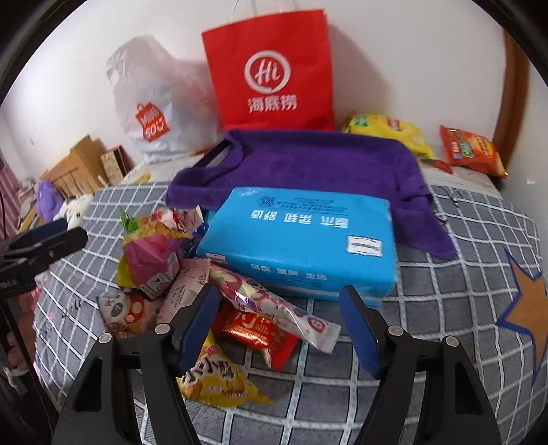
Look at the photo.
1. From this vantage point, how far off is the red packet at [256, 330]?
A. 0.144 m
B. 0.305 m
A.
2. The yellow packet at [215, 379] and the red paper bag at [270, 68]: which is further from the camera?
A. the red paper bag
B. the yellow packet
A.
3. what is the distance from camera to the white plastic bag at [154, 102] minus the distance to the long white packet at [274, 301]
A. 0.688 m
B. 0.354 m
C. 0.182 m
C.
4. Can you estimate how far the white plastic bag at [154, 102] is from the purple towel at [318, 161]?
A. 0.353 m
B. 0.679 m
A.
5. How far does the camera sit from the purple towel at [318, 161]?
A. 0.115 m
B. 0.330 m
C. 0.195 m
B.
